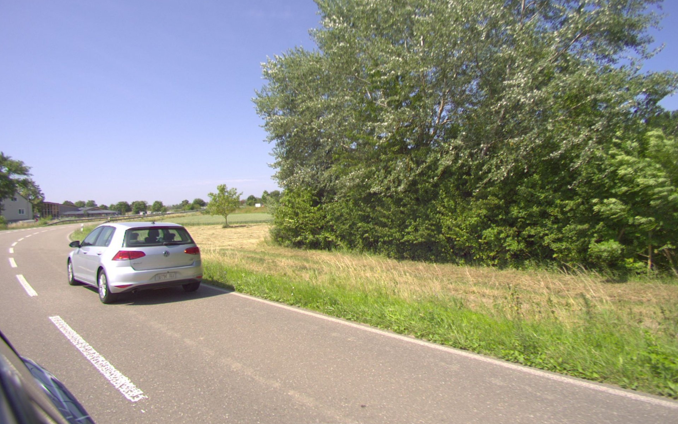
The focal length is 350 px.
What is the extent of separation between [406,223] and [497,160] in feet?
16.1

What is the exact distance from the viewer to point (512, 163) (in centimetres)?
1298

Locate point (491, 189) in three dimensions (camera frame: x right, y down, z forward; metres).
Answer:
(5.25, -0.76, 12.26)

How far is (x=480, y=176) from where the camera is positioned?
14477 millimetres

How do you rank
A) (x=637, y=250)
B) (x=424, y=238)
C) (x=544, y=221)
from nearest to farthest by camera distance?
(x=637, y=250), (x=544, y=221), (x=424, y=238)

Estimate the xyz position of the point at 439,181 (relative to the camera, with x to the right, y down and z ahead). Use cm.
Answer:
(408, -121, 1445)

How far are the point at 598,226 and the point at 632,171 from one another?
201 centimetres

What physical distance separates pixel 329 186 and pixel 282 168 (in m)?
4.95

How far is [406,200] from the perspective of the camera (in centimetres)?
1451

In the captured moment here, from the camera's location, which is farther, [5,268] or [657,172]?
[5,268]

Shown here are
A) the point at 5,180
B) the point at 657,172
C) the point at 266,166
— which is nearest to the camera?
the point at 657,172

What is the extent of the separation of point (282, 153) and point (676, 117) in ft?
57.9

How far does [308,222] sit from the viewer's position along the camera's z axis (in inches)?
804

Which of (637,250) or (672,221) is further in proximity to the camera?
(637,250)

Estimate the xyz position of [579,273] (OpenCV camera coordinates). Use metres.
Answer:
(7.66, 1.90, 11.38)

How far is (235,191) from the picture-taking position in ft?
178

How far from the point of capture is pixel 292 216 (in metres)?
20.6

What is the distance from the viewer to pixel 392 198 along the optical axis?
16234 millimetres

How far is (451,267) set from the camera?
44.9 ft

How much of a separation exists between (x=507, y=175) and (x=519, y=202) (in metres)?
1.00

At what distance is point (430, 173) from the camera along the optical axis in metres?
15.2

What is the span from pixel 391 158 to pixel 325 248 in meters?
7.34

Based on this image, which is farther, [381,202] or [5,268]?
[381,202]
